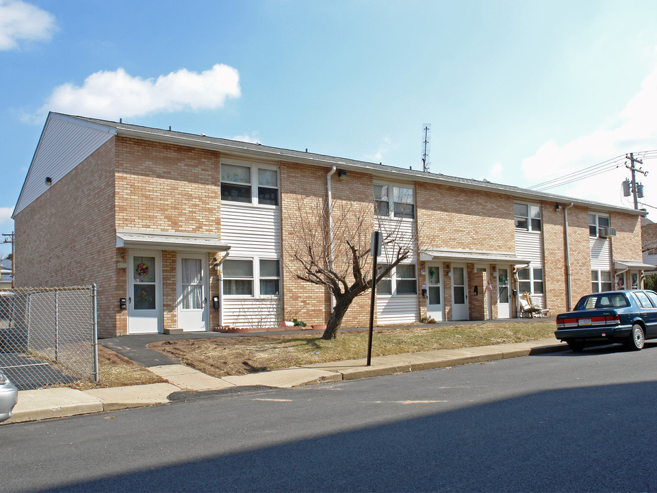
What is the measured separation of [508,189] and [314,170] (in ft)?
32.2

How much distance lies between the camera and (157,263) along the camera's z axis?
15633 millimetres

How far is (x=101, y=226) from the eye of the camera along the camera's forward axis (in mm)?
15899

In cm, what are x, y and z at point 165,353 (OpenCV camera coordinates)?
(-357, 234, 1217)

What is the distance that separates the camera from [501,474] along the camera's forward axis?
4.63m

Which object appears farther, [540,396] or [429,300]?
[429,300]

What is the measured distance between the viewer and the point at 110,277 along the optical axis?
15350 mm

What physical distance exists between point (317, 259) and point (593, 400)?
7.72 metres

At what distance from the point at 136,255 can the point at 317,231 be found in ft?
18.1

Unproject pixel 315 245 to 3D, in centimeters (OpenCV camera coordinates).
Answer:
(-37, -3, 1630)

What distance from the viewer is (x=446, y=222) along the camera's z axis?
71.2 feet

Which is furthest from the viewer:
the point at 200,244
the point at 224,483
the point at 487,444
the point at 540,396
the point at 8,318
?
the point at 200,244

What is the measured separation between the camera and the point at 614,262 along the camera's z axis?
1150 inches

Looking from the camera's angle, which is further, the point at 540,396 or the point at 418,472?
the point at 540,396

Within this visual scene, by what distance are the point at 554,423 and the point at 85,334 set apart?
8.73 metres

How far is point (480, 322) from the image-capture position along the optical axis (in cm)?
1961

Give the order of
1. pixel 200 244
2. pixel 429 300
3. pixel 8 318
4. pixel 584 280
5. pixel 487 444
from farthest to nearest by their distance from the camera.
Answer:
pixel 584 280 → pixel 429 300 → pixel 200 244 → pixel 8 318 → pixel 487 444

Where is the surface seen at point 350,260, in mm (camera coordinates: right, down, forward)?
(666, 419, 16638)

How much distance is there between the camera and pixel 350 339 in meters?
13.7

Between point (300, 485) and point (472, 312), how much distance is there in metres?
18.9

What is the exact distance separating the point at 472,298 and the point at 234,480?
19.0 meters

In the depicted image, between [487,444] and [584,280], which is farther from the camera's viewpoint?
[584,280]

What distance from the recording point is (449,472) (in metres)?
4.70
